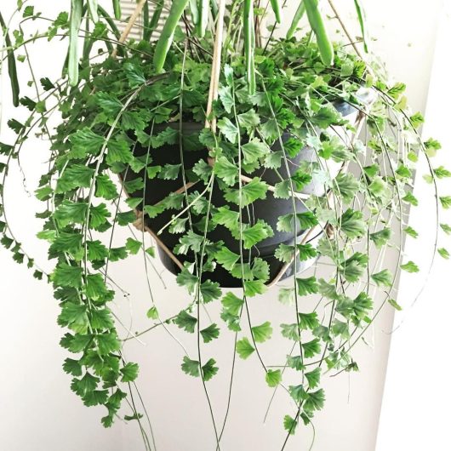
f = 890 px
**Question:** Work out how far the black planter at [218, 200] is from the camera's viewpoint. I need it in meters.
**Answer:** 0.858m

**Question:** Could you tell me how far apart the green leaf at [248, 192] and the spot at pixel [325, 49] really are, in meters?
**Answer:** 0.137m

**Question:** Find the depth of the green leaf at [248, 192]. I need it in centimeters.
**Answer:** 76.4cm

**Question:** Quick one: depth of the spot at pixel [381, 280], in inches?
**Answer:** 33.9in

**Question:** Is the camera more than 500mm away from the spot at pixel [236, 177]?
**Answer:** yes

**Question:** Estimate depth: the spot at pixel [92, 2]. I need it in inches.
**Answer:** 31.3in

